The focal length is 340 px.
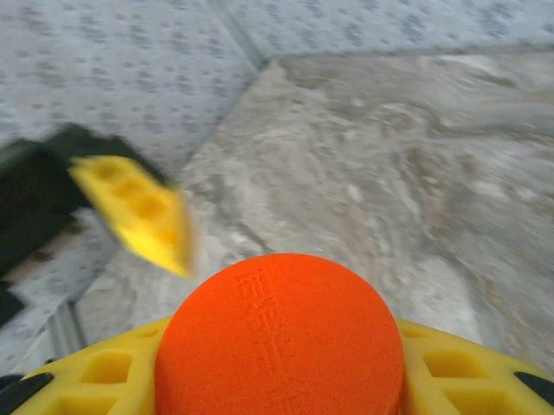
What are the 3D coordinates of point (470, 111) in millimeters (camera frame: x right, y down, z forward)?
(239, -121, 417)

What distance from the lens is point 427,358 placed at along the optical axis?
0.226ft

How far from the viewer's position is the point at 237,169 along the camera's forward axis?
63.8 cm

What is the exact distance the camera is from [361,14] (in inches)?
21.66

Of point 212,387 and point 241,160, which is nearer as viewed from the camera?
point 212,387

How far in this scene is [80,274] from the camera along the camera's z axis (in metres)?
0.753

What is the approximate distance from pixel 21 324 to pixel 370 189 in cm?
76.7

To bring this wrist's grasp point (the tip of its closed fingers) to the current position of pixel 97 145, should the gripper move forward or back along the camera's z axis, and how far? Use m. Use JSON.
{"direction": "forward", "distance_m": 0.070}

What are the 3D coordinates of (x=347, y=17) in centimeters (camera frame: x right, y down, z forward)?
(11.9, -32.7, 57.5)

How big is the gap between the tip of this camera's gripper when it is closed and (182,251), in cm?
5.9

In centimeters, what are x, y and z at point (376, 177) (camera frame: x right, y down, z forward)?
(13.0, -4.0, 44.4)

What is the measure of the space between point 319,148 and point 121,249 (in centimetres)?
48.1

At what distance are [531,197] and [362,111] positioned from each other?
0.273 m

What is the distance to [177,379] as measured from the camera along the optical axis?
6.3cm

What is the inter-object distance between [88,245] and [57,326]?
0.579 feet

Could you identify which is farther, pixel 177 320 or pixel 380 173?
pixel 380 173

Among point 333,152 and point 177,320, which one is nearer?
point 177,320

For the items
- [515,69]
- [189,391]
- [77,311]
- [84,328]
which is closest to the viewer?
[189,391]

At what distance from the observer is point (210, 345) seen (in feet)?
0.231

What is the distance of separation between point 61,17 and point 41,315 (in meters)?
0.604

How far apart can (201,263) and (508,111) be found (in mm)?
469

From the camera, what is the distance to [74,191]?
0.557 ft

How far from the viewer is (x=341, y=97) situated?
1.896 ft

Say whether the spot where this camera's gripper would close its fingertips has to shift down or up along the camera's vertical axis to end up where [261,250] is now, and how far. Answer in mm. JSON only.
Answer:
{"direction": "down", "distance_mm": 26}

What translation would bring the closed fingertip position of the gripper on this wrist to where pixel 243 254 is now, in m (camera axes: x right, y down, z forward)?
(-0.053, 0.035, 0.413)

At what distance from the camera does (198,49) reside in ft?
2.520

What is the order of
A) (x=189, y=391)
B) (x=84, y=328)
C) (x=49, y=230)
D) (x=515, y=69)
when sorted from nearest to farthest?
(x=189, y=391) < (x=49, y=230) < (x=515, y=69) < (x=84, y=328)
